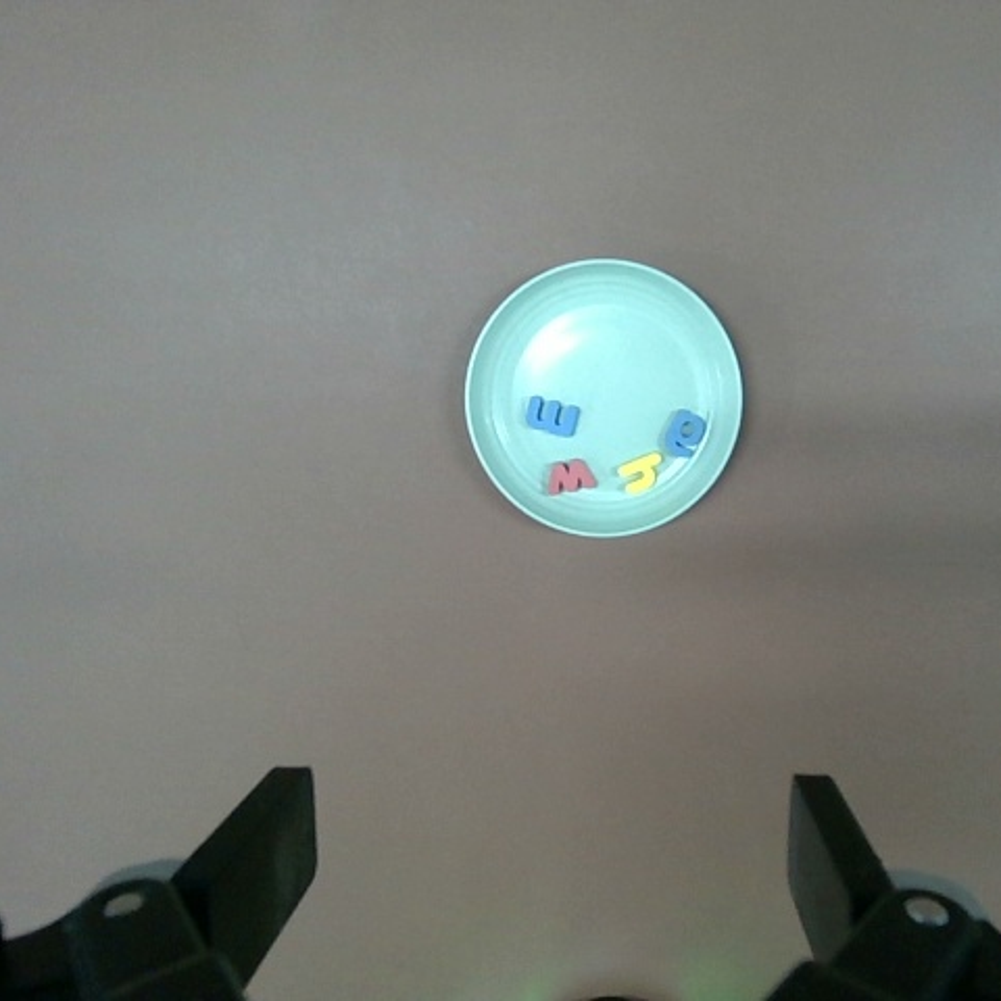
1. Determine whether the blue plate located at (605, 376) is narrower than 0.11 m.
No
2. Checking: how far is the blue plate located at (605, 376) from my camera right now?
Roughly 0.599 m
